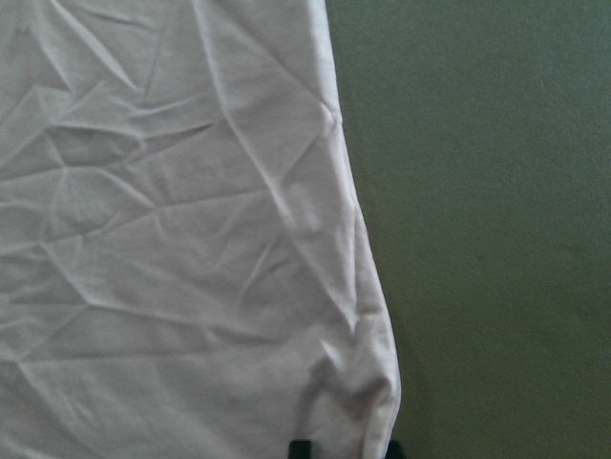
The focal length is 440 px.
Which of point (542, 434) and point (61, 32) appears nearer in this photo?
point (542, 434)

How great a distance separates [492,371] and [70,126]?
176 mm

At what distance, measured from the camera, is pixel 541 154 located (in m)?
0.158

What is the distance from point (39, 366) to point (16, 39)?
0.123 m

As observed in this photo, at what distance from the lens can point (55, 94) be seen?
16.7 cm

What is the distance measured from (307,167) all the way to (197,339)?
7.3 centimetres

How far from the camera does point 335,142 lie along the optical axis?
0.529 ft

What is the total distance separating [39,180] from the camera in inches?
6.42

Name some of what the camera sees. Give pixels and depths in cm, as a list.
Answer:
- cloth (192, 240): 16.0 cm

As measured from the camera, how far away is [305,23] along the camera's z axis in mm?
167

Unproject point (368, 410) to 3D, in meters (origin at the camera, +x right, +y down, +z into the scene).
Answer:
(0.021, 0.062, 0.150)

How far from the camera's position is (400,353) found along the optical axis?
0.500 feet

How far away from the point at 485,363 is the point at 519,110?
91 mm

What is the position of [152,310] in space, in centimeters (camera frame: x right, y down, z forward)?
(-5.5, 2.9, 15.6)

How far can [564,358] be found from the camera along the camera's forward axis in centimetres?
15.1

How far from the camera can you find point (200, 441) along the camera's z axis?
0.496 ft
